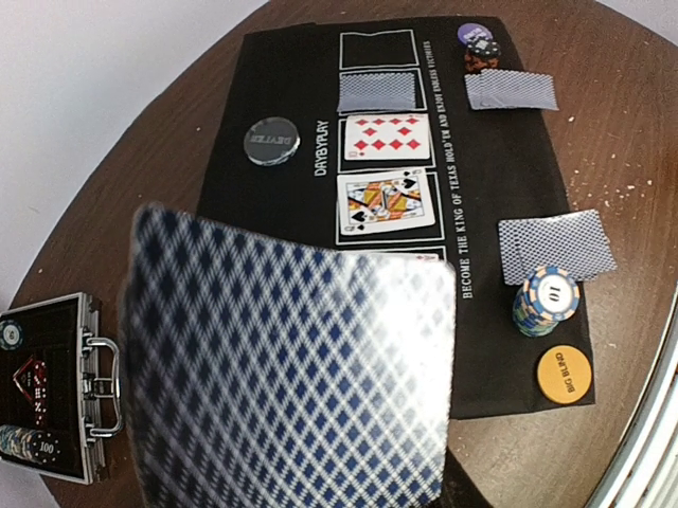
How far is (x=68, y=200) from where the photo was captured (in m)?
0.41

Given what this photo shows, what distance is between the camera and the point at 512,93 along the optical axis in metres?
0.34

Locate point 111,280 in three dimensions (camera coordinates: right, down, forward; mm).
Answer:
(-273, 19, 347)

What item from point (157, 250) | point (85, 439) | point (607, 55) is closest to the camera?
point (157, 250)

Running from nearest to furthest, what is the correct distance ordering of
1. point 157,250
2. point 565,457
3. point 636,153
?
point 157,250 → point 565,457 → point 636,153

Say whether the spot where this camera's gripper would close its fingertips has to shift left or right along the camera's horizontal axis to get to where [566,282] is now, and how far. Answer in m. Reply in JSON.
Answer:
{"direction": "right", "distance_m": 0.156}

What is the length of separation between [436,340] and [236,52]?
1.761ft

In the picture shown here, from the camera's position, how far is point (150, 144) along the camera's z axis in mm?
408

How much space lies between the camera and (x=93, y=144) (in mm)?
404

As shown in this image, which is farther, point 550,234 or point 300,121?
point 300,121

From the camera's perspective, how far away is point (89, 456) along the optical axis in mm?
256

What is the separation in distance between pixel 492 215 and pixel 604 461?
0.812 ft

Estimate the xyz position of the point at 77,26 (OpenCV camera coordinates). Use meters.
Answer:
(-0.342, -0.299, 0.288)

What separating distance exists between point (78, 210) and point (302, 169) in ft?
1.10

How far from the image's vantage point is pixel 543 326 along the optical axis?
0.24 meters

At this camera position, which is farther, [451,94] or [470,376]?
[451,94]

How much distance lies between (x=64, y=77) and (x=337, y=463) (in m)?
0.53

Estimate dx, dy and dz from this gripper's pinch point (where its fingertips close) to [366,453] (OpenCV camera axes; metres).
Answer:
(0.002, -0.019, -0.037)

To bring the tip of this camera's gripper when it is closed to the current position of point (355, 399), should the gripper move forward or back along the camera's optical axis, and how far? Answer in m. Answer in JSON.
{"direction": "back", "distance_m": 0.036}

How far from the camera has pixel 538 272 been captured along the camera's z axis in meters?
0.23

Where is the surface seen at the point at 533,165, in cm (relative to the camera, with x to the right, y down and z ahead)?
(18.3, -9.8, 31.3)

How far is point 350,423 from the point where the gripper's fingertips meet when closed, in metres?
0.04

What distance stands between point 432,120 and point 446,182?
8.0 cm

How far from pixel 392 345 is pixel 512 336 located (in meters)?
0.24

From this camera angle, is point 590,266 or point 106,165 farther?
point 106,165

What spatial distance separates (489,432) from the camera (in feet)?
0.81

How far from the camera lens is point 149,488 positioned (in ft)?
0.14
